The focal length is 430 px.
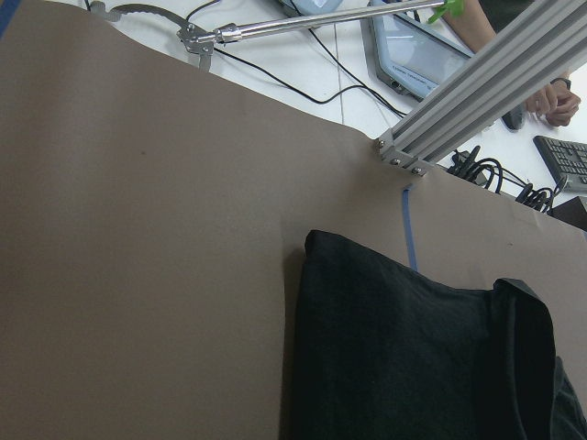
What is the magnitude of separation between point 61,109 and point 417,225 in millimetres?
357

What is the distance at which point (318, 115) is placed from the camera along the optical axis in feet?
2.106

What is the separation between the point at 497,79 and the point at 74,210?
0.366m

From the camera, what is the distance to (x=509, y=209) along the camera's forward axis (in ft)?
1.939

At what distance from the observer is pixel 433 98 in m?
0.427

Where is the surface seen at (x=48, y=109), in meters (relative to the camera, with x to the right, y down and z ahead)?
(-0.179, -0.082, 0.310)

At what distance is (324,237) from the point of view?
377mm

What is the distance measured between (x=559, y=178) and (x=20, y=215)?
1044 millimetres

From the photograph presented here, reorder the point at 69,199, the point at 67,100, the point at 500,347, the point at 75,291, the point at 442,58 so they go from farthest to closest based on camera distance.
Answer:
the point at 442,58
the point at 500,347
the point at 67,100
the point at 69,199
the point at 75,291

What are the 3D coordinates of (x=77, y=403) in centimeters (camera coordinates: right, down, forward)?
(-12.3, 10.3, 24.1)

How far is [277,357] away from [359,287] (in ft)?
0.335

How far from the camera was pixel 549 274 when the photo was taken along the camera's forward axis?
1.881ft

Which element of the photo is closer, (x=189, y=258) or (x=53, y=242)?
(x=53, y=242)

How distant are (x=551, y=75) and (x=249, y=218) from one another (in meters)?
0.292

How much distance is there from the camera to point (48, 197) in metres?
0.283

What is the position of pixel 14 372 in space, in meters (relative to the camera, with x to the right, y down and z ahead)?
(-0.153, 0.082, 0.232)

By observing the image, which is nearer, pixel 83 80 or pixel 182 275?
pixel 182 275

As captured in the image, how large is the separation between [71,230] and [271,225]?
155 millimetres

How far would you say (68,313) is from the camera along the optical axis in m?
0.259

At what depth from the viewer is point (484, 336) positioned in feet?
1.440

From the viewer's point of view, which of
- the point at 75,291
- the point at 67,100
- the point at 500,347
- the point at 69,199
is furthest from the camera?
the point at 500,347

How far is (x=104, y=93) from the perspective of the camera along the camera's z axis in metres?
0.340
